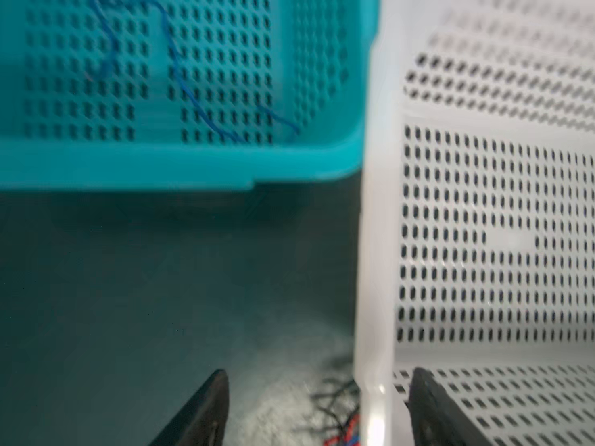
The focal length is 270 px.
Relative to the jaws, the side-to-side position of the teal basket located at (145, 163) is 6 cm left.
The remaining forward travel before the fingers are even with the teal basket located at (145, 163) is 4 cm.
Judging by the wrist camera, the tool tip reaches alignment with the teal basket located at (145, 163) by moving up.
